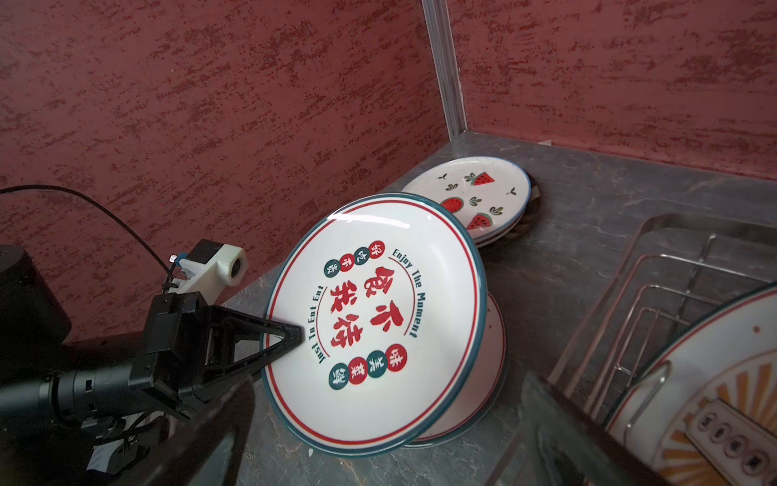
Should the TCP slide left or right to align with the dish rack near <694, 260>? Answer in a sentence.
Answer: Compared with the jaws, the dish rack is off to the right.
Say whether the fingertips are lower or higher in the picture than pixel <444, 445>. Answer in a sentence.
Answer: The fingertips are higher in the picture.
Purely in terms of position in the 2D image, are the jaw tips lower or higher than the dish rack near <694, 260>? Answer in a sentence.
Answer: In the 2D image, the jaw tips appear lower than the dish rack near <694, 260>.
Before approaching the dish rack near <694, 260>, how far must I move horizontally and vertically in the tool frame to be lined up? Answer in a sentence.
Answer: The sideways and vertical offset from the gripper's axis to the dish rack near <694, 260> is 31.7 centimetres right and 5.7 centimetres down.
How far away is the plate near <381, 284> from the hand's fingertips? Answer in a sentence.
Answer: The gap between the jaw tips and the plate near <381, 284> is about 14.8 centimetres.
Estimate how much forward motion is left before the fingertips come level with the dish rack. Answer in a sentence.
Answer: The forward offset of the dish rack from the gripper's fingertips along the gripper's axis is 17.0 centimetres.
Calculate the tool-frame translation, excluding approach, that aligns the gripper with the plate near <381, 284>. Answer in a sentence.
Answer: In the gripper frame, pointing the fingers straight at the plate near <381, 284> calls for a shift of 0.1 centimetres right and 5.7 centimetres down.
